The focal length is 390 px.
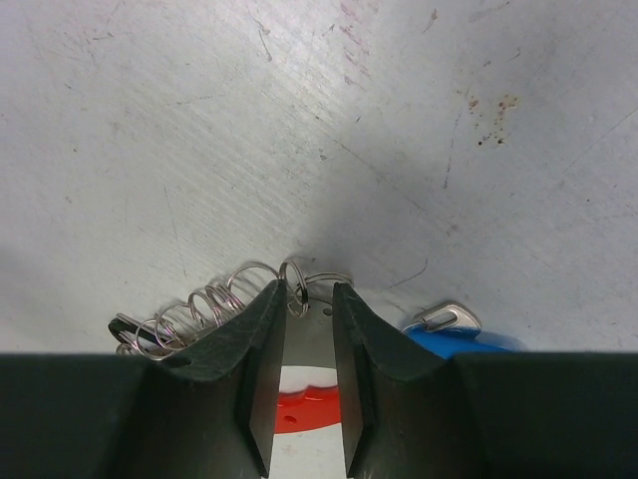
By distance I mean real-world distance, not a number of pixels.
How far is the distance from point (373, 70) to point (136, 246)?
0.436ft

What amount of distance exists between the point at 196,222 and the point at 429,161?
3.75 inches

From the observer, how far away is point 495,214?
0.125 meters

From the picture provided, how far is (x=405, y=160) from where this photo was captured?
0.403 ft

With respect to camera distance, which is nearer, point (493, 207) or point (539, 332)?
point (493, 207)

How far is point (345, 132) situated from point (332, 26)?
30mm

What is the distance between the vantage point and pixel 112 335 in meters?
0.234

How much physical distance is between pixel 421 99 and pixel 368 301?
83 mm

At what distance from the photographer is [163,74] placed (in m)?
0.128

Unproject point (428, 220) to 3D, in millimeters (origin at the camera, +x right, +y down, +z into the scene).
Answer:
(38, -6, 133)

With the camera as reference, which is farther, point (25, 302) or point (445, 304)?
point (25, 302)

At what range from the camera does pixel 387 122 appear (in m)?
0.118

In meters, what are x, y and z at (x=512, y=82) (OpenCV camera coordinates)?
(0.052, -0.041, 0.103)

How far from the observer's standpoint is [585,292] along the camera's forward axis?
13.2 cm

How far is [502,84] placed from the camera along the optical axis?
0.340ft

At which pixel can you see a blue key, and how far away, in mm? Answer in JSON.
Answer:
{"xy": [454, 339], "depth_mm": 154}

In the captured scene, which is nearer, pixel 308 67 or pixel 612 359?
pixel 612 359

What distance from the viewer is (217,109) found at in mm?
130
